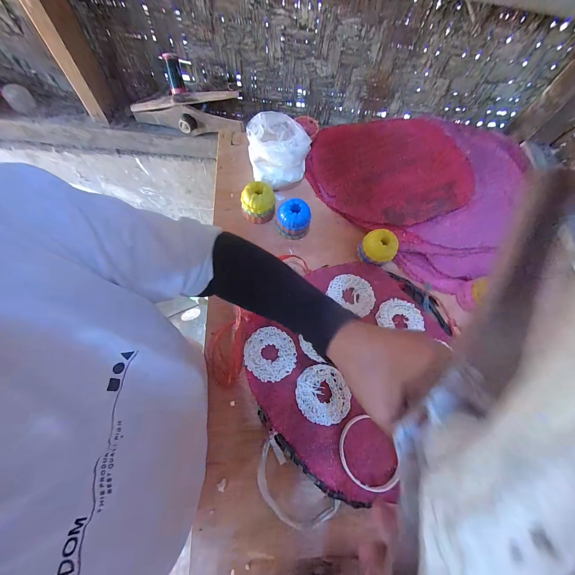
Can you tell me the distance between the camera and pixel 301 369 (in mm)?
388

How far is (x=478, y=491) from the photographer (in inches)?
4.14

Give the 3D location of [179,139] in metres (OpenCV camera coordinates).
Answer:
(-0.306, -0.419, 0.714)

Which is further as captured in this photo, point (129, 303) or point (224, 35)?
point (224, 35)

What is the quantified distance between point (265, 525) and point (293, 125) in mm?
644

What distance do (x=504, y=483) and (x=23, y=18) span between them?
1.072m

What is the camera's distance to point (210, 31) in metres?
0.594

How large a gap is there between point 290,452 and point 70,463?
248mm

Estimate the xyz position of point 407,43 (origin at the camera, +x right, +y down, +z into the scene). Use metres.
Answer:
(0.282, -0.574, 0.593)

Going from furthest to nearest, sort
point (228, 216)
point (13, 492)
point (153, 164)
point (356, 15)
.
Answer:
point (153, 164)
point (356, 15)
point (228, 216)
point (13, 492)

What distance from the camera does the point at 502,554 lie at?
0.103m

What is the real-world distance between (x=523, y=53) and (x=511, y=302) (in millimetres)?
876

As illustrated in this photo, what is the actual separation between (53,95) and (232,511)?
1094mm

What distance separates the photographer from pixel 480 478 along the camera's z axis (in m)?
0.106

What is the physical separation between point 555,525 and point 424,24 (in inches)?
33.10

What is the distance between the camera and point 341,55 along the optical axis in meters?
0.632

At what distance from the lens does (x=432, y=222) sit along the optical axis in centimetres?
49.2

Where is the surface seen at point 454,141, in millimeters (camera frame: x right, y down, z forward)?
(387, -340, 588)

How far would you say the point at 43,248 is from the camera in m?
0.175

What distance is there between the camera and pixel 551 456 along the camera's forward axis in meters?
0.096

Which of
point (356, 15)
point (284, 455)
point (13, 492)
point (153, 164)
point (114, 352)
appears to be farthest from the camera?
point (153, 164)

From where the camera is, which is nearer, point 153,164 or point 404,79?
point 404,79

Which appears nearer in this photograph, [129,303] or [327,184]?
[129,303]
